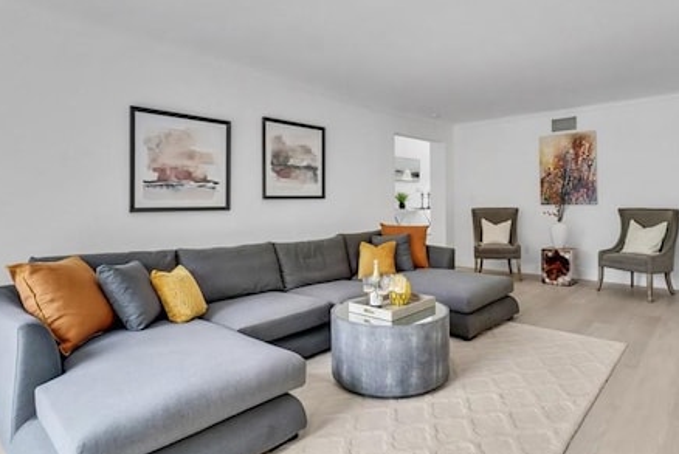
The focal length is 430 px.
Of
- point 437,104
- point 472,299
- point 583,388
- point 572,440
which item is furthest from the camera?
point 437,104

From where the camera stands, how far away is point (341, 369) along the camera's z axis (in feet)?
8.83

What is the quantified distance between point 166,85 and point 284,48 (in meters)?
1.02

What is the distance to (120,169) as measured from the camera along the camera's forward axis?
347 centimetres

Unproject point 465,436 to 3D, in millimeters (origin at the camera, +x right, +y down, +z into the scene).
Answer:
(629, 1016, 2106)

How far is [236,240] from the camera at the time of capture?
422 cm

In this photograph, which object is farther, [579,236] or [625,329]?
[579,236]

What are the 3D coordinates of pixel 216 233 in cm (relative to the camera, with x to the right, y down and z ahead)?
(-109, 4, 407)

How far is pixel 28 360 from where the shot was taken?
1971 millimetres

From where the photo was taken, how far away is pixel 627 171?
5192mm

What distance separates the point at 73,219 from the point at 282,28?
2.03 m

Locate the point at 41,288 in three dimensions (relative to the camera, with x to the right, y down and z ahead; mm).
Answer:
(-1487, 303, 2385)

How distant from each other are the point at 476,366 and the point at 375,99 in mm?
3446

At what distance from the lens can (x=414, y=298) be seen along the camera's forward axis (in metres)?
2.88

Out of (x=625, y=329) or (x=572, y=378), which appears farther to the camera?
(x=625, y=329)

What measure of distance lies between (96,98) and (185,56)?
812 mm

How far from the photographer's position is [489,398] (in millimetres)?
2454

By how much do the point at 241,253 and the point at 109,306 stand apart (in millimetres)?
1107

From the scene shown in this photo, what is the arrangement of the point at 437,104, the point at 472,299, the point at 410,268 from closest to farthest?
1. the point at 472,299
2. the point at 410,268
3. the point at 437,104

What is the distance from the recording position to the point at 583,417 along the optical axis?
2.21 metres

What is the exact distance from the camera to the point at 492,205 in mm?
6628

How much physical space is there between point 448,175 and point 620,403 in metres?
4.95

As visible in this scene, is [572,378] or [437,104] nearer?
[572,378]
